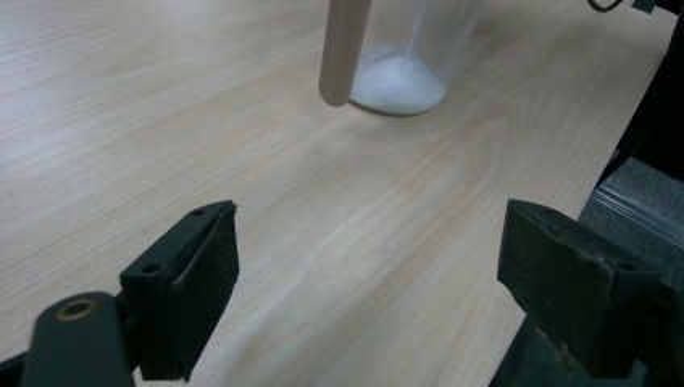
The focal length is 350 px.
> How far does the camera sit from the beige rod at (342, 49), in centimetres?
About 15.2 centimetres.
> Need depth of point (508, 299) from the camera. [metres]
About 0.145 metres.
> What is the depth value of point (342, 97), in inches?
About 6.7 inches.
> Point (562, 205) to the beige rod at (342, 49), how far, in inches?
About 5.5 inches.
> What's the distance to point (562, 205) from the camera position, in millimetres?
About 184 millimetres.
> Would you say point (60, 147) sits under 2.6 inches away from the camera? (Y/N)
N.
